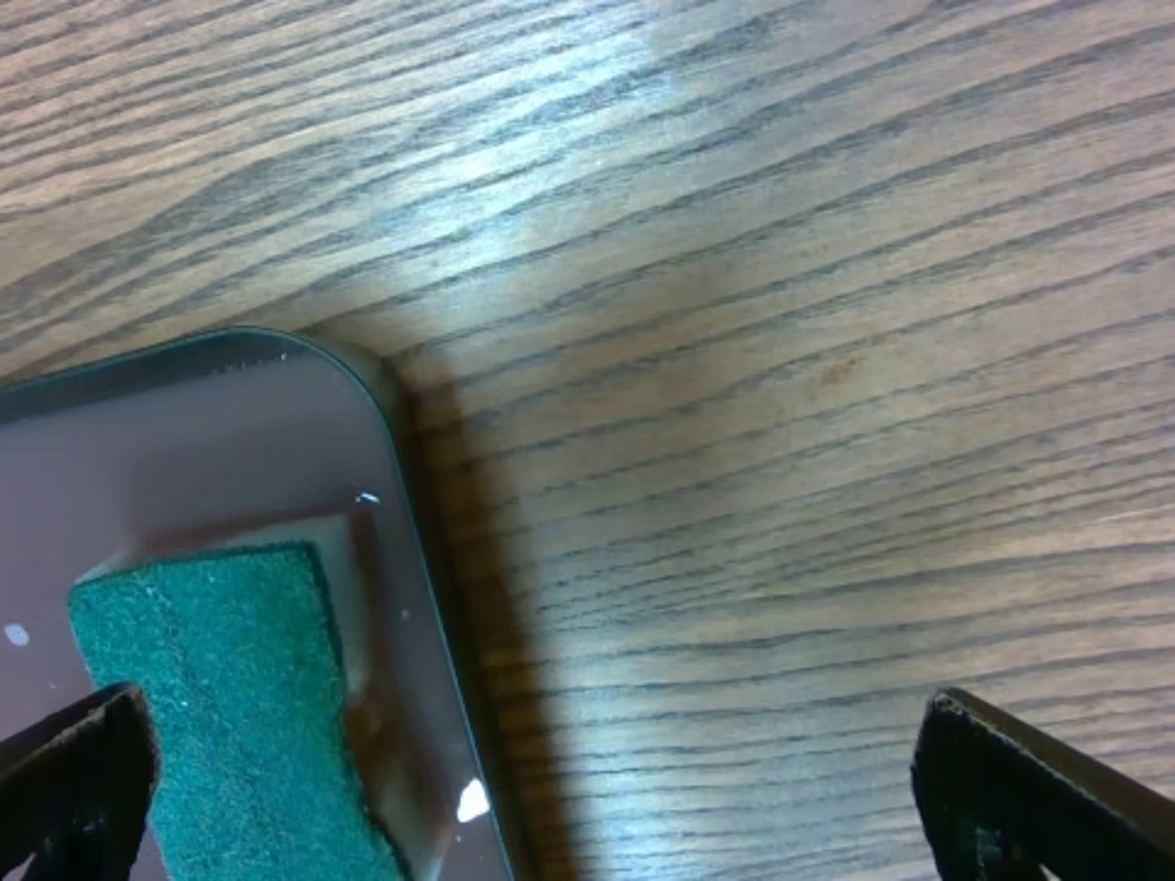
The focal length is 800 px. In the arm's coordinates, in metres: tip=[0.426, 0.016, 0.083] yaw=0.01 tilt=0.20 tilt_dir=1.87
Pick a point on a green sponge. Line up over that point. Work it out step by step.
Green sponge: pixel (204, 627)
Spot straight below the gripper: (555, 499)
Offset right in the picture ≈ -0.069 m
Offset up in the picture ≈ -0.019 m
Picture right, in the arm's axes = (cos(yaw), sin(yaw)) = (cos(0.01), sin(0.01)) = (1.000, 0.010)
Picture up, in the arm's axes = (-sin(yaw), cos(yaw)) = (-0.010, 1.000)
Move = offset right · picture right + offset up · picture up = -0.069 · (1.000, 0.010) + (-0.019) · (-0.010, 1.000) = (-0.069, -0.020) m
Target = tip + move = (0.426, 0.016) + (-0.069, -0.020) = (0.357, -0.004) m
Length of the move = √((-0.069)² + (-0.020)²) = 0.072 m
Already lined up (within 0.02 m)? 0.072 ≥ 0.02, so no
